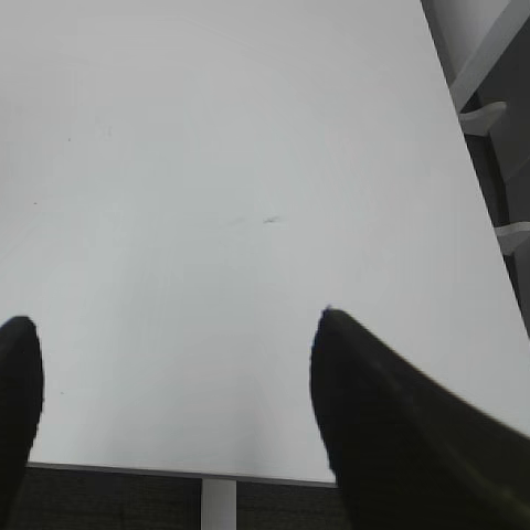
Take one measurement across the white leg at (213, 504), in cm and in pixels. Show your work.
Real size ≈ 5.8 cm
Opposite edges: (201, 504), (235, 504)
Size in the image = 235 − 201 = 34 px
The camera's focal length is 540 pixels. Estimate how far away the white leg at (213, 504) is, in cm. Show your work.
Depth = focal length × real size ÷ size in the image = 540 × 5.8 ÷ 34 = 92.1 cm
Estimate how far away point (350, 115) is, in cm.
44.3
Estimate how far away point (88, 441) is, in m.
0.303
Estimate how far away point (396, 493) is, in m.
0.082
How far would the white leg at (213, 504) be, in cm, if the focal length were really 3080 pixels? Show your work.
Depth = focal length × real size ÷ size in the image = 3080 × 5.8 ÷ 34 = 525.4 cm
